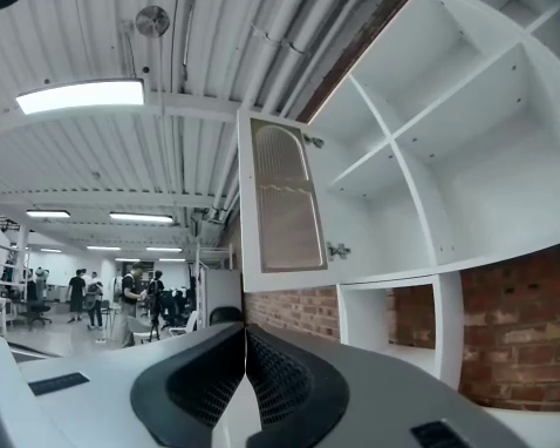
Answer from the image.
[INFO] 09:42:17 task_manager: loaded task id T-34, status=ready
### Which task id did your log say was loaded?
Task T-34.

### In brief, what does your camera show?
It shows an open wall cabinet above my gripper, in a busy workspace with people in the background.

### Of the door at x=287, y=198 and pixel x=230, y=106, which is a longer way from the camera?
pixel x=230, y=106

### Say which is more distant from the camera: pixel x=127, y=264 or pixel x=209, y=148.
pixel x=127, y=264

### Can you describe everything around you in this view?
I see a white cabinet on a brick wall with its door hanging open, showing empty shelves inside. My dark gripper fingers are at the bottom of the view, over a pale surface. To the left is a large open room with several people, chairs and long ceiling lights.

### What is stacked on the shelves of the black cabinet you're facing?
The cabinet is white, not black, and the shelves I can see look empty.

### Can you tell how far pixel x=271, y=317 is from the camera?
5.1 ft

